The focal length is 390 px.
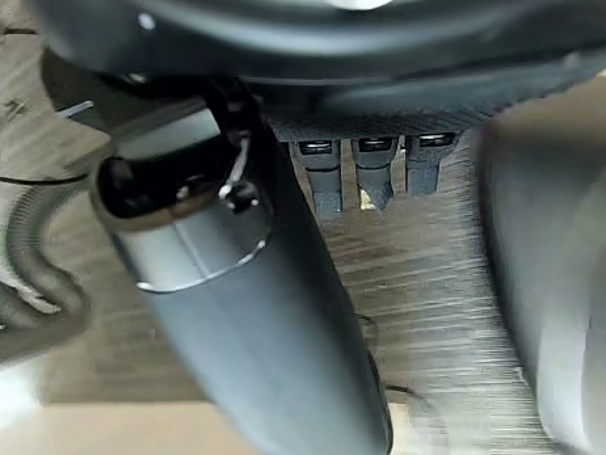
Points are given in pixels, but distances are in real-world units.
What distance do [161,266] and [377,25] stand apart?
0.156 feet

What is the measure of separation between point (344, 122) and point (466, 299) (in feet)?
2.009

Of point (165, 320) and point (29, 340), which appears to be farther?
point (29, 340)

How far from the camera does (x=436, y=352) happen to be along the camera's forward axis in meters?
0.652

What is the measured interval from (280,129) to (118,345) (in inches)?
43.50

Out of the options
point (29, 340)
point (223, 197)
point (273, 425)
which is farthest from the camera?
point (29, 340)

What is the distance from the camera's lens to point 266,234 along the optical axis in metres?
0.067

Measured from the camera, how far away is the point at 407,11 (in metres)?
0.048

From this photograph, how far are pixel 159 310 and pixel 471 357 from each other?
0.662m

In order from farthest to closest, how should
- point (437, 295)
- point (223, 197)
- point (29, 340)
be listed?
point (437, 295) > point (29, 340) > point (223, 197)

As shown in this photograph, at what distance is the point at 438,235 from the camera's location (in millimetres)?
621

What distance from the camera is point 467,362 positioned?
631 mm

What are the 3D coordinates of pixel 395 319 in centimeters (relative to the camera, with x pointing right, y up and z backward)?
(16.0, -16.0, -67.5)

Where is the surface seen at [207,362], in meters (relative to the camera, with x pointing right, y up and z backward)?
(-0.018, -0.026, -0.075)

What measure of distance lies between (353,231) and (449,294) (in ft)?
0.620

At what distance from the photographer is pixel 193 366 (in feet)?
0.251

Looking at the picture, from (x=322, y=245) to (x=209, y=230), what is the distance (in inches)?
1.06

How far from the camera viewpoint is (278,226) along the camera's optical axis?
0.227 ft

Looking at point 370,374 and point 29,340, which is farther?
point 29,340

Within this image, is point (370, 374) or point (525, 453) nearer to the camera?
point (370, 374)

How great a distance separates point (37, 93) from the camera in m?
1.052

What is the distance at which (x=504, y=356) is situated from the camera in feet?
1.986

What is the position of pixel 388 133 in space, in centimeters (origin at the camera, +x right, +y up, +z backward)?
(1.8, 2.0, -8.4)
